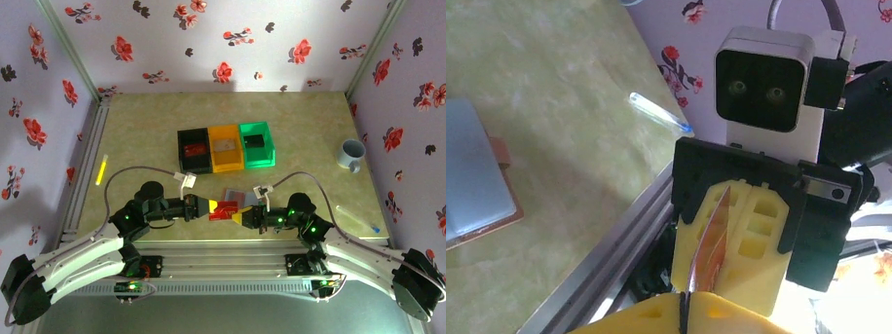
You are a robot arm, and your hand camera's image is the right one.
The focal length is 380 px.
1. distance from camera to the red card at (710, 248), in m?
Depth: 0.146 metres.
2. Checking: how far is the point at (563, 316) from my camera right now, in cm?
31.7 centimetres or so.
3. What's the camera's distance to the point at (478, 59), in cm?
Close to 34.6 centimetres.
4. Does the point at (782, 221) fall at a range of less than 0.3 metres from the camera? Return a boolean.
true
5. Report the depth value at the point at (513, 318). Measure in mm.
It's roughly 278 millimetres from the lens.
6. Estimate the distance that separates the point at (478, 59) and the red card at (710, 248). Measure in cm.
Just about 30.1 centimetres.
